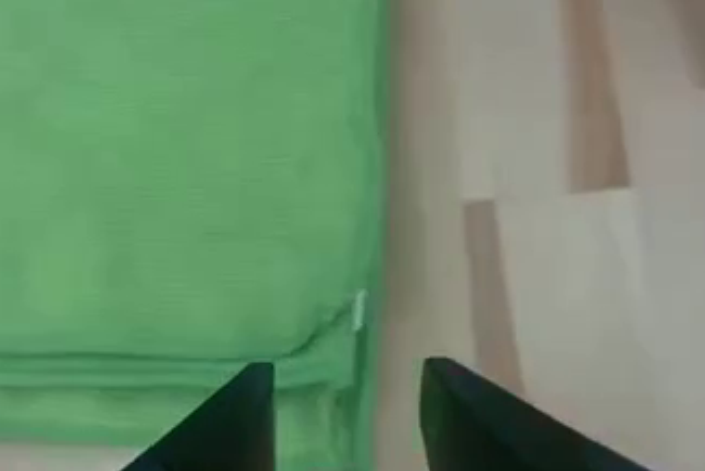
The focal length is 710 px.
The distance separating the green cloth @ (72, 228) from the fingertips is 139mm.
